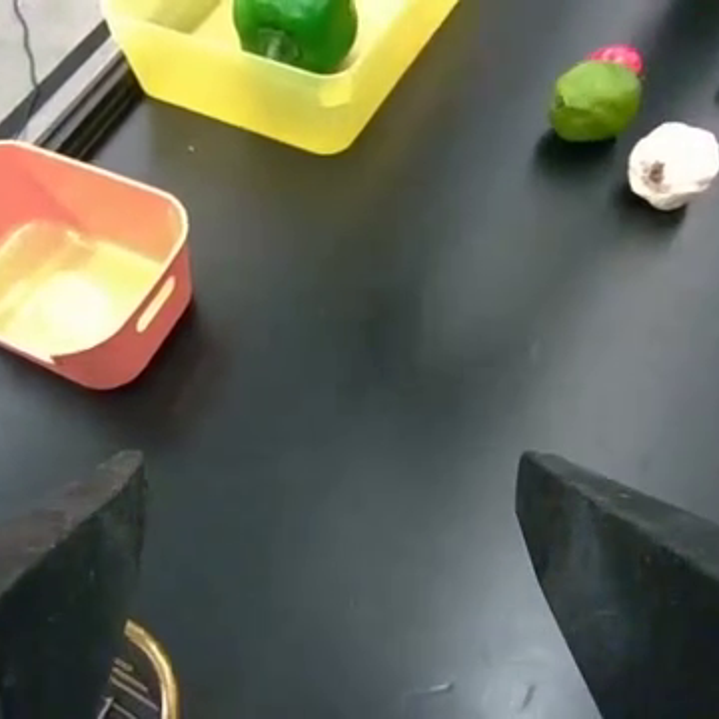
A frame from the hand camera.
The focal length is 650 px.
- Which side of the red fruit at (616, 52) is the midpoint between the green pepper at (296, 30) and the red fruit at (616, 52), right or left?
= left
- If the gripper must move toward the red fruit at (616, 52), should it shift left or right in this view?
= right
